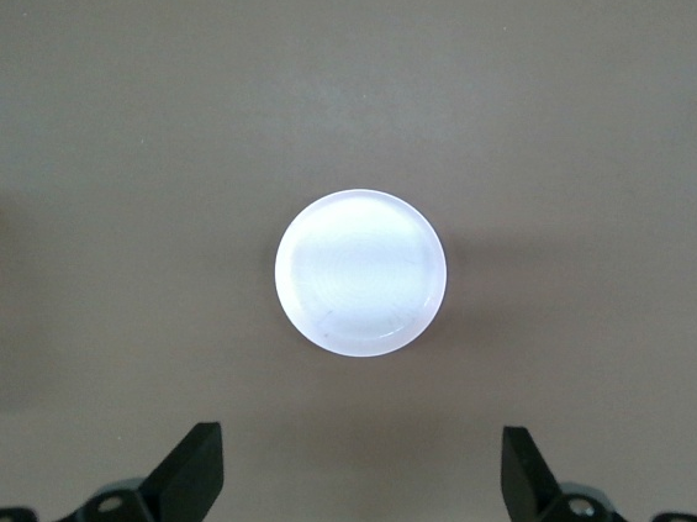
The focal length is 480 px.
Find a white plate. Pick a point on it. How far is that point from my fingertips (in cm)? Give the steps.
Where the fingertips would meet: at (366, 437), depth ≈ 16.4 cm
White plate: at (360, 267), depth ≈ 52.6 cm
Forward = object depth - fingertip depth = 52.6 - 16.4 = 36.2 cm
Right of the fingertips ≈ -3.0 cm
Down from the fingertips ≈ -5.6 cm
Total distance = √(forward² + right² + down²) = √(36.2² + (-3.0)² + (-5.6)²) = 36.8 cm
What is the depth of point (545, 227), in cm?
52.6
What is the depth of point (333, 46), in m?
0.49
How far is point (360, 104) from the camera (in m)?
0.50
